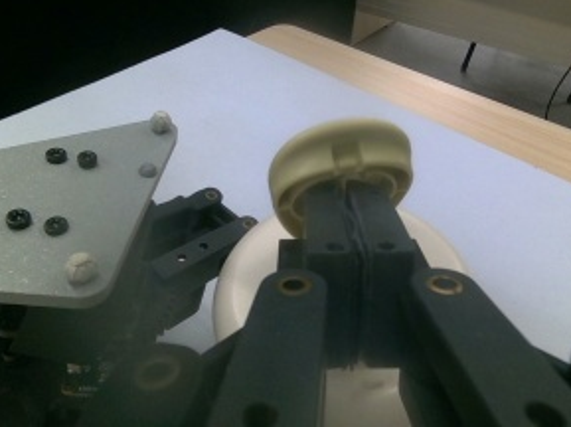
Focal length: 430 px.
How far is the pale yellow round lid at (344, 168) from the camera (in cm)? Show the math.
True size: about 3.5 cm
Endpoints: (271, 193), (410, 147)
Size in the image = sqrt((410 - 271)^2 + (193 - 147)^2) = 146 px
Distance = focal length * true size / size in the image = 430 * 3.5 / 146 = 10.3 cm
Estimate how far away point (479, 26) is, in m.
1.347
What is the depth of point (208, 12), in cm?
89.9
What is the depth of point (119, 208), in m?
0.095
